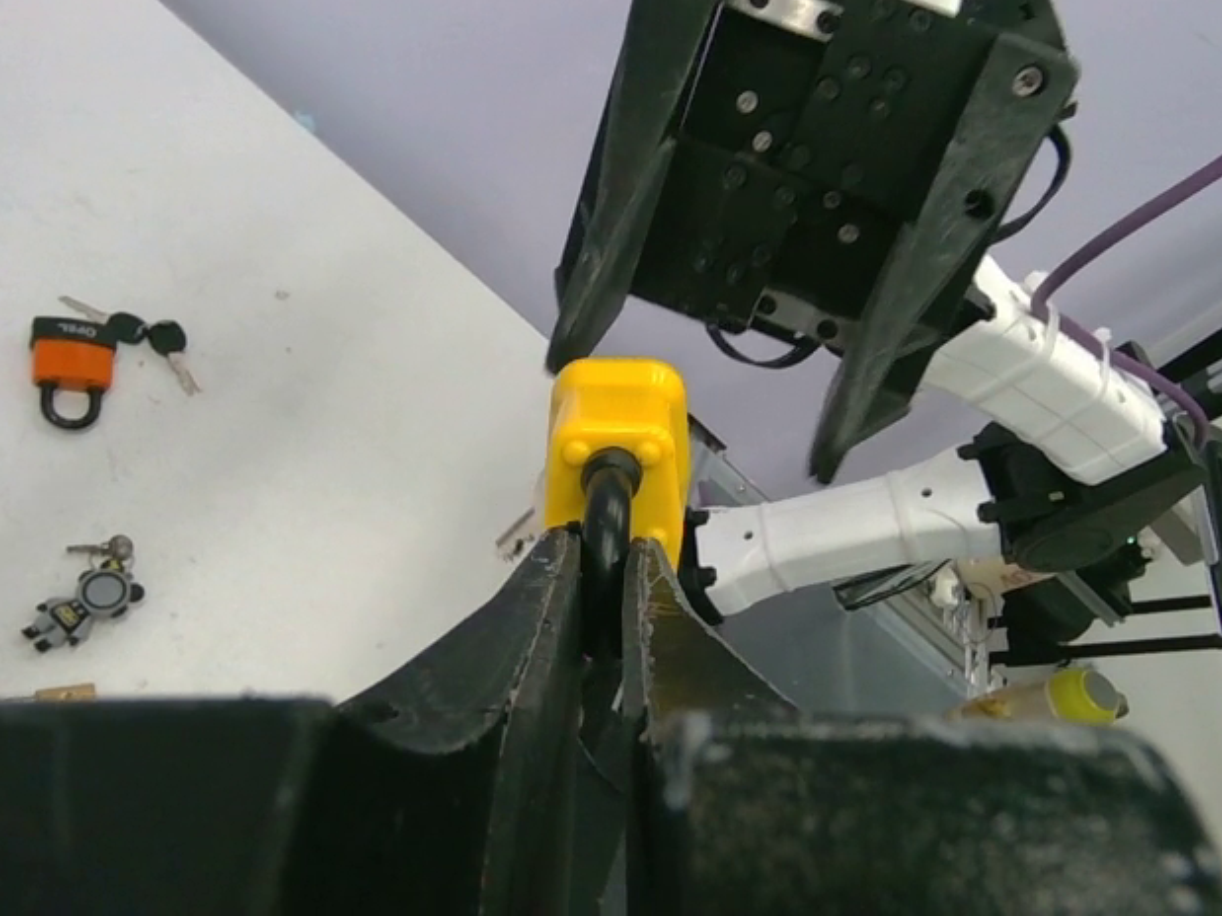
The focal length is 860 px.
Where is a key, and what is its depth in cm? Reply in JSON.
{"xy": [166, 338], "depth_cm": 58.5}
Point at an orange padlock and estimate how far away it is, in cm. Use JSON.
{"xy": [72, 344], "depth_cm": 52.8}
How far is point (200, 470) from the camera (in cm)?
56.3
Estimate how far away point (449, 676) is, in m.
0.08
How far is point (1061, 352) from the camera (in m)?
0.41
